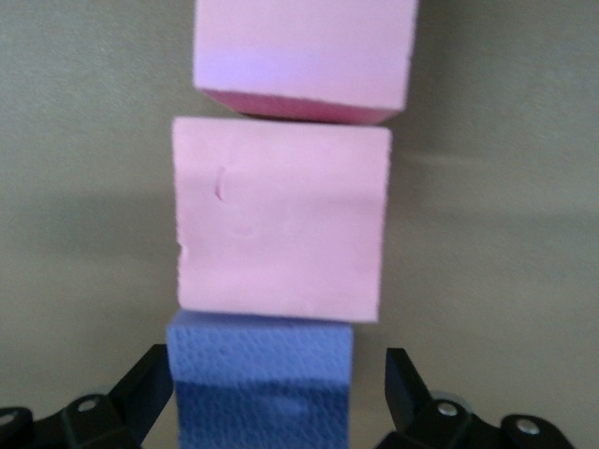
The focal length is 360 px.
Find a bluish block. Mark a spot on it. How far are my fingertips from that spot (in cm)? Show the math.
Where the fingertips would meet: pixel (279, 365), depth ≈ 16.4 cm
Bluish block: pixel (261, 378), depth ≈ 11.5 cm
Ahead = object depth − fingertip depth = 11.5 − 16.4 = -4.9 cm
Right of the fingertips ≈ -0.3 cm
Down from the fingertips ≈ -1.5 cm
Straight-line distance = √(ahead² + right² + down²) = √((-4.9)² + (-0.3)² + (-1.5)²) = 5.1 cm
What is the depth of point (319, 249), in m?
0.11
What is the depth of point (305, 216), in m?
0.10
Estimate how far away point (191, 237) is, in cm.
10.7
